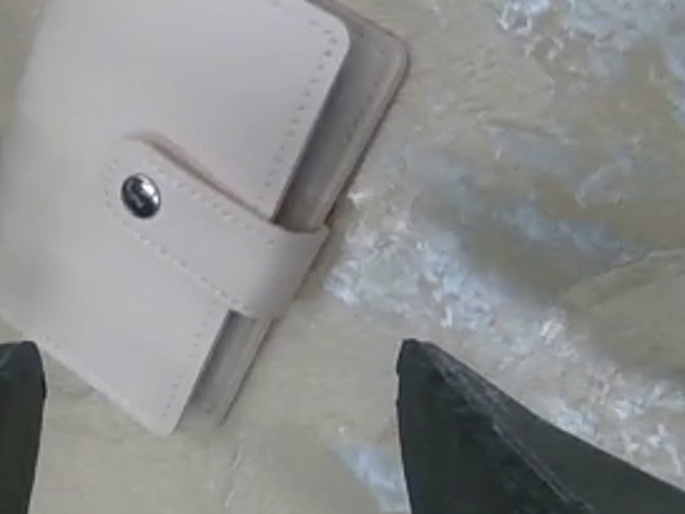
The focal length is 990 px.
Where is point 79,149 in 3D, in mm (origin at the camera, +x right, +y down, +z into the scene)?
(-59, -24, 214)

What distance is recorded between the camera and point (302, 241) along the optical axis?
0.661ft

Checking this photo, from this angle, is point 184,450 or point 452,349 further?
point 184,450

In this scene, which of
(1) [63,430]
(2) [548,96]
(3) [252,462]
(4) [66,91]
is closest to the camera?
(2) [548,96]

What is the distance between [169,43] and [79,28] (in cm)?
2.4

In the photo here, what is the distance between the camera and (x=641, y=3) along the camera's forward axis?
0.586 ft

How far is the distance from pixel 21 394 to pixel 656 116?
0.119 meters

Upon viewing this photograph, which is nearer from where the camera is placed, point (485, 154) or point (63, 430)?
point (485, 154)

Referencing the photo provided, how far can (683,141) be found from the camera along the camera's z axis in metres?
0.181

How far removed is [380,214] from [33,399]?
90mm

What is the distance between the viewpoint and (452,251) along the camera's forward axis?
0.202 m

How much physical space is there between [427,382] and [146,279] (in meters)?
0.101

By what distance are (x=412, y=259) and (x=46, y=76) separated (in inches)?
3.57

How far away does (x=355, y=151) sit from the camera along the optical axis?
203 millimetres

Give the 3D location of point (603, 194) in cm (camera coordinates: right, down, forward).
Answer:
(4.7, -1.2, 18.8)

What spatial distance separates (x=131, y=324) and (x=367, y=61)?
78 mm

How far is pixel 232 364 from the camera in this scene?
22.6 cm

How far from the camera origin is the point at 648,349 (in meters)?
0.191

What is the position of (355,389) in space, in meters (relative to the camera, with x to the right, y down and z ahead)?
(0.002, 0.029, 0.218)

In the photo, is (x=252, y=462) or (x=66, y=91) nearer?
(x=66, y=91)

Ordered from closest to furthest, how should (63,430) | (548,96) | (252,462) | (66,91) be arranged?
(548,96), (66,91), (252,462), (63,430)

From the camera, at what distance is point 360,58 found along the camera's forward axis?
199mm

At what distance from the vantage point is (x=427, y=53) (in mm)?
196
